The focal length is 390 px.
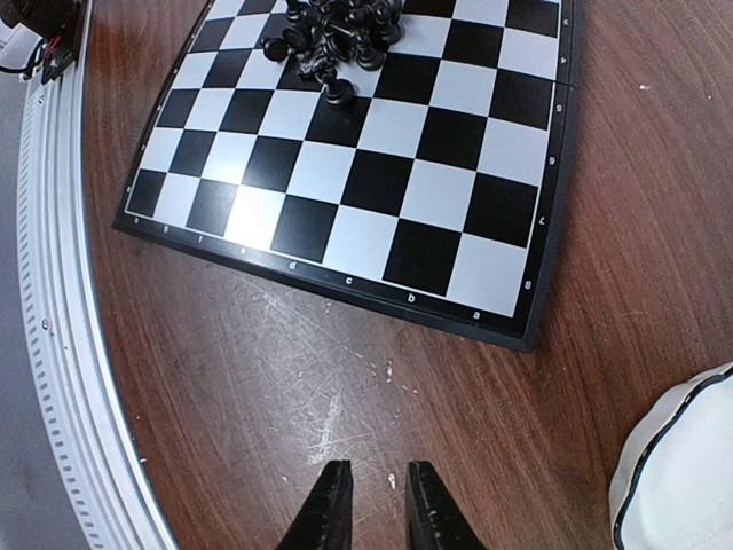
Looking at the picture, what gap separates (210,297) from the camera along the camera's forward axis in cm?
22.7

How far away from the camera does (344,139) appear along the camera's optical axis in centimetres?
19.9

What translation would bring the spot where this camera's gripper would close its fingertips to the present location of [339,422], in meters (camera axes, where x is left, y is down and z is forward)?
(0.019, 0.027, 0.107)

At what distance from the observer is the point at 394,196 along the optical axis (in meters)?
0.189

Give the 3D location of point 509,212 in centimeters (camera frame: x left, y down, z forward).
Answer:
(-6.5, -2.8, 17.6)

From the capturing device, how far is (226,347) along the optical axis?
220 millimetres

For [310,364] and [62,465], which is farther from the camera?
[62,465]

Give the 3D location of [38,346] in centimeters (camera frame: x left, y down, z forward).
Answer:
(31.3, 7.0, 26.6)

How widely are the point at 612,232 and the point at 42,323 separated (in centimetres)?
43.5

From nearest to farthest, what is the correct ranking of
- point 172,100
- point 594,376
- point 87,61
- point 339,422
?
point 594,376 < point 339,422 < point 172,100 < point 87,61

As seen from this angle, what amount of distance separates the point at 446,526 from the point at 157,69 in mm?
363

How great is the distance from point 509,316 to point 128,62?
0.384 metres

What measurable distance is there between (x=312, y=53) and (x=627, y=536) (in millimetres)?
327

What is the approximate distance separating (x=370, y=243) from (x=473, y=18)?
5.82 inches

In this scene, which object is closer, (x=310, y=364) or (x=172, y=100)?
(x=310, y=364)

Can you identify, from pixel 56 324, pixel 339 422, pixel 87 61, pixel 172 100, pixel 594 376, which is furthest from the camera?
pixel 87 61

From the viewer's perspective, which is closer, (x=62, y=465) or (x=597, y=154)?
(x=597, y=154)

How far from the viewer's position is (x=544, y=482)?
0.170m

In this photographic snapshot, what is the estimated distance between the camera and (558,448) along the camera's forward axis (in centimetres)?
17.1

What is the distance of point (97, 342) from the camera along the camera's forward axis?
0.248 metres

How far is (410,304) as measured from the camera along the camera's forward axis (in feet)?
0.596

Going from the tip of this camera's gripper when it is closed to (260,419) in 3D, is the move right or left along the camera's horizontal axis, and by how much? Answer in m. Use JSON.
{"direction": "left", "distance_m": 0.067}

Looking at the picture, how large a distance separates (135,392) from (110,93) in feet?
0.887

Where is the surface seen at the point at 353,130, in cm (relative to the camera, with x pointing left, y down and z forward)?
(1.0, -7.6, 19.8)

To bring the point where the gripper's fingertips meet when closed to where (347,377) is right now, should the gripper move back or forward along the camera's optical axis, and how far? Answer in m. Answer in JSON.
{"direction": "forward", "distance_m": 0.109}

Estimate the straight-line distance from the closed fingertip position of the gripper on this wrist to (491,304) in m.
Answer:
0.105

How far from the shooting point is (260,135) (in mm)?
212
